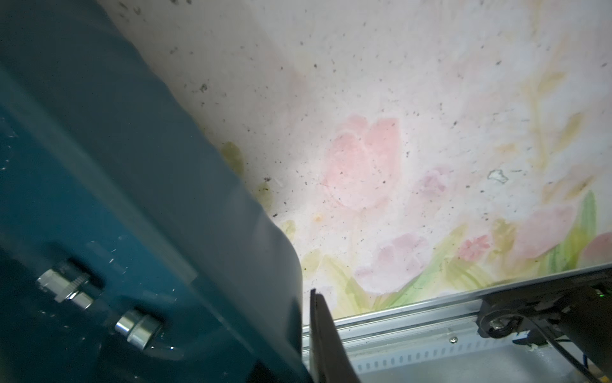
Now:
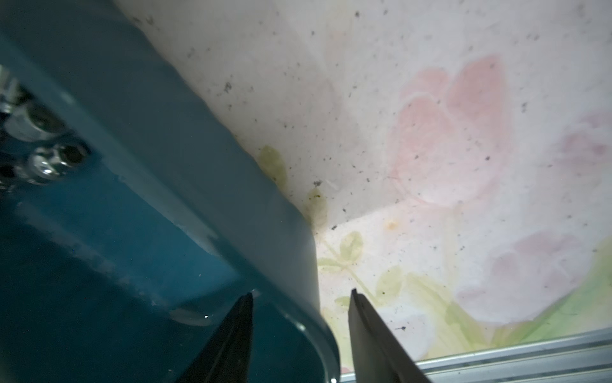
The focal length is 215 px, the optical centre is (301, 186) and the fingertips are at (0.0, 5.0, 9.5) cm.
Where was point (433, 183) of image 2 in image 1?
[349, 193]
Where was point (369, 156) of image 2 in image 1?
[309, 166]
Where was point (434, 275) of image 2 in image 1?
[342, 258]
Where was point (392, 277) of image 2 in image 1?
[313, 257]
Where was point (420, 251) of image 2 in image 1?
[334, 239]
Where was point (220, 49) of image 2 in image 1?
[202, 56]
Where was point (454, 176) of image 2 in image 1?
[363, 190]
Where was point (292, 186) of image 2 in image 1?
[246, 178]
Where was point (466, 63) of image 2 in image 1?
[379, 119]
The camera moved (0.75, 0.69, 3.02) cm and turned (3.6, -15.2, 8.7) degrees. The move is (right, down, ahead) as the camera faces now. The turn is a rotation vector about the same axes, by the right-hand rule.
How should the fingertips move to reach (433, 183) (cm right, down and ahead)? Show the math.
Same point in image 1: (349, 193)
Lens distortion: small
Corrected for the turn = (349, 193) rotated by (-3.6, 15.2, -8.7) degrees = (416, 195)
Shift in x = 416 − 433 = -17 px
Pixels from centre = 416 − 301 = 115 px
Depth = (focal length × move right − pixels from centre × move ahead) / shift = (215 × 0.75 − 115 × 3.02) / (-17) = (161.25 − 347.3) / (-17) = -186.05 / (-17) = 10.9 cm
Right of the camera = (x − centre x) × depth / focal length = (433 − 301) × 10.9 / 215 = 6.7 cm
Down from the camera = (y − centre y) × depth / focal length = (183 − 186) × 10.9 / 215 = -0.2 cm
From the fingertips = (right, down, depth) − fingertips = (6.7, -0.2, 10.9) − (0.0, 5.0, 9.5) = (6.7, -5.2, 1.4) cm
Would closing now pinch that exact spot? no
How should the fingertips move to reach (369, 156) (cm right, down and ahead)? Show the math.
Same point in image 1: (309, 166)
Lens distortion: small
Corrected for the turn = (309, 166) rotated by (-3.6, 15.2, -8.7) degrees = (365, 174)
Shift in y = 174 − 156 = 18 px
Pixels from centre = 174 − 186 = -12 px
Depth = (focal length × move down − pixels from centre × move ahead) / shift = (215 × 0.69 − (-12) × 3.02) / 18 = (148.35 − (-36.24)) / 18 = 184.59 / 18 = 10.3 cm
Right of the camera = (x − centre x) × depth / focal length = (369 − 301) × 10.3 / 215 = 3.3 cm
Down from the camera = (y − centre y) × depth / focal length = (156 − 186) × 10.3 / 215 = -1.4 cm
From the fingertips = (right, down, depth) − fingertips = (3.3, -1.4, 10.3) − (0.0, 5.0, 9.5) = (3.3, -6.4, 0.8) cm
Would closing now pinch that exact spot? no
